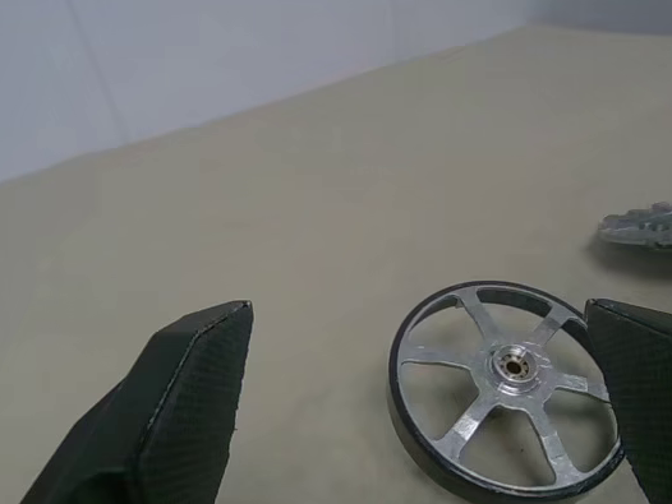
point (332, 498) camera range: 167 millimeters
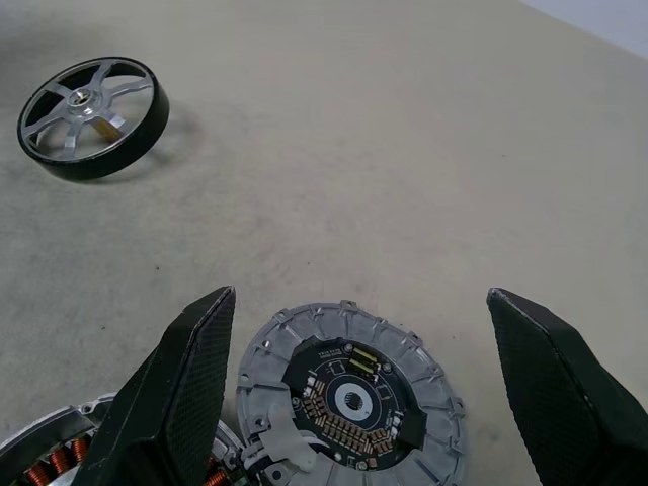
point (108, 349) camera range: 163 millimeters
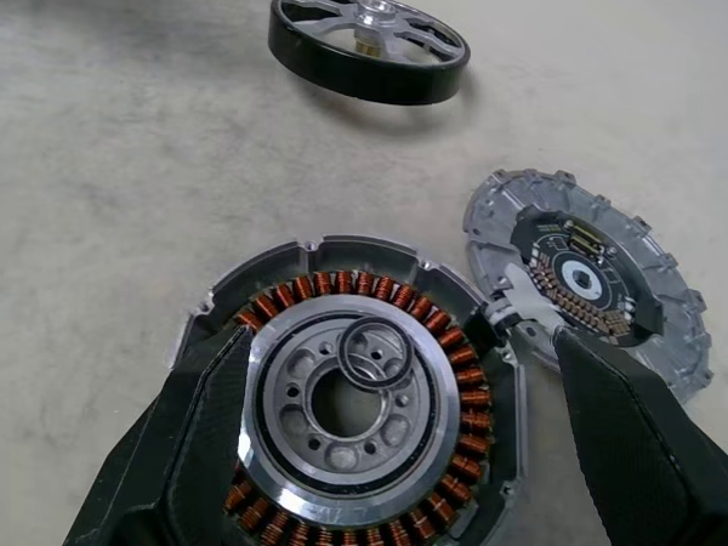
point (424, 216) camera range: 190 millimeters
